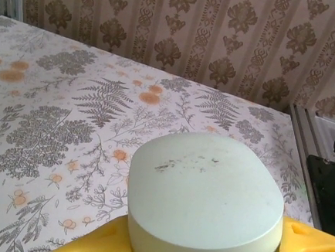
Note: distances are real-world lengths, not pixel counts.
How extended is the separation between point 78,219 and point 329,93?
2.055 ft

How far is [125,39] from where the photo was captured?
0.750m

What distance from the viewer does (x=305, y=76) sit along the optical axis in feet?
2.238

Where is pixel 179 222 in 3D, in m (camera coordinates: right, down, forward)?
(0.003, 0.020, 0.063)

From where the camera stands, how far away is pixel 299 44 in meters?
0.650

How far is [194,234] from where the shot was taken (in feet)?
0.199

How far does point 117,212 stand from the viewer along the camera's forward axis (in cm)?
36.3

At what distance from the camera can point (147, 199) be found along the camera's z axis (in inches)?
2.76

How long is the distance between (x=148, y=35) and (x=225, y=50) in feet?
0.620

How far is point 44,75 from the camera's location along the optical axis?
1.848 ft

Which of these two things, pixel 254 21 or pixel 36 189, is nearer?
pixel 36 189

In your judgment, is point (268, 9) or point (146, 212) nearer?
point (146, 212)

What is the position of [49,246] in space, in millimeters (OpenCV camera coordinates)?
(-118, 121, 314)

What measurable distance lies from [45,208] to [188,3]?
1.697 ft

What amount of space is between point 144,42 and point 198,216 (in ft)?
2.345

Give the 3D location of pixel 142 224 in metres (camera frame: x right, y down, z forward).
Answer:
(-0.005, 0.021, 0.065)

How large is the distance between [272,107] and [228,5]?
0.272 meters

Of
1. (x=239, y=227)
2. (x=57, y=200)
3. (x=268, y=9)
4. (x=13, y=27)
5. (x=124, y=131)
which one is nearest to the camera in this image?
(x=239, y=227)

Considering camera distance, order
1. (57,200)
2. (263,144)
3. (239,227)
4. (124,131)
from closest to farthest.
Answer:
(239,227) → (57,200) → (124,131) → (263,144)

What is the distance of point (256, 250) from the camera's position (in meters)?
0.061

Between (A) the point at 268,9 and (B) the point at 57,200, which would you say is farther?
(A) the point at 268,9

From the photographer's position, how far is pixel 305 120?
675 millimetres
